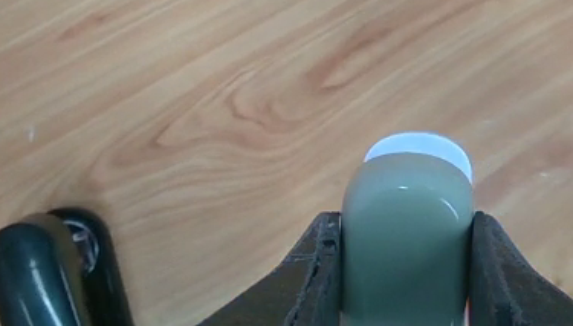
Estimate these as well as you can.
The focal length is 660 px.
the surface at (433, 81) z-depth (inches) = 13
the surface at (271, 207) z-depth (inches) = 13
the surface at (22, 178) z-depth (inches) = 13
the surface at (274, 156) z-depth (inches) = 13
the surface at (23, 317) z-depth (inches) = 11
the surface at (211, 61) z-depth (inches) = 13
